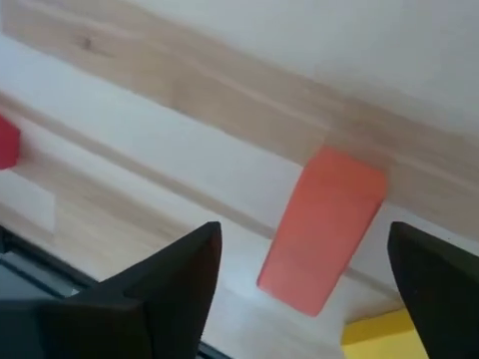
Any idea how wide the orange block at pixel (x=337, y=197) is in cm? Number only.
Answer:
2.9
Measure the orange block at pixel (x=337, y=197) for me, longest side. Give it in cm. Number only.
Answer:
6.7
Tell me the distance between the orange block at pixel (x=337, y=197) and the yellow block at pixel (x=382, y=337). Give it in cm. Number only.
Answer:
8.2
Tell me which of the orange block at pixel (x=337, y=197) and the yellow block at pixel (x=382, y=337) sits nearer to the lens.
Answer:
orange block
